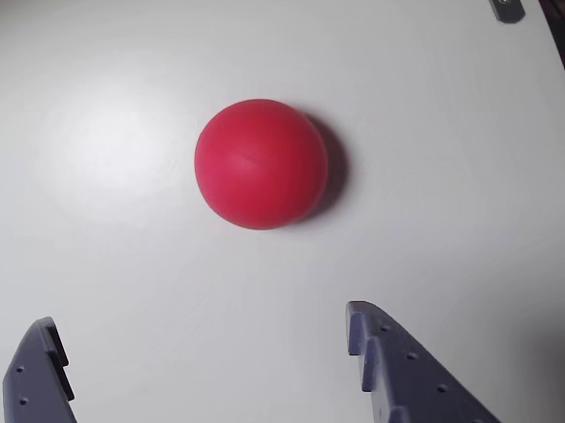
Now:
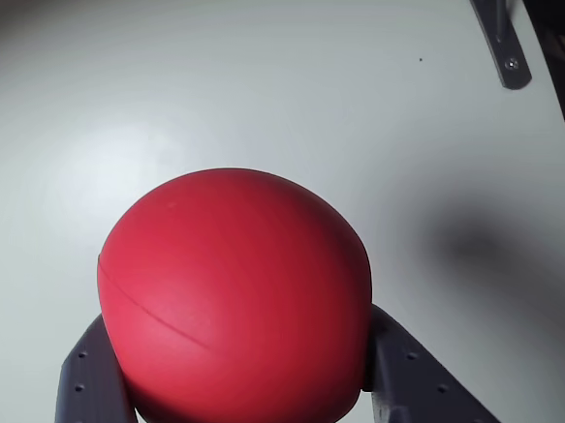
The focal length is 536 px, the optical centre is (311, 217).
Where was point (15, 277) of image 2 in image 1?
[13, 217]
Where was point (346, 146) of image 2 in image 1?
[346, 78]
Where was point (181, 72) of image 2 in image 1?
[186, 11]
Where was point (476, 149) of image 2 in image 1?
[474, 82]
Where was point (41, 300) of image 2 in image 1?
[38, 240]
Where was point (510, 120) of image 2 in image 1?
[506, 56]
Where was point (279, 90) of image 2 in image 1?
[281, 26]
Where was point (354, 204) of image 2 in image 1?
[354, 134]
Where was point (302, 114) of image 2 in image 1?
[303, 48]
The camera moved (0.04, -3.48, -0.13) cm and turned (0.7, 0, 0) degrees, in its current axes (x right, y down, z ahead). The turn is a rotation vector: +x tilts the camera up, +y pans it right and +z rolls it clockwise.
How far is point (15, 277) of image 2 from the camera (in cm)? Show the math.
Same point in image 1: (13, 217)
Lens distortion: too large to triangulate
Depth ≈ 29.1 cm
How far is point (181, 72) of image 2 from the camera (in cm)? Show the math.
Same point in image 1: (186, 11)
Lens distortion: too large to triangulate
Depth ≈ 28.9 cm
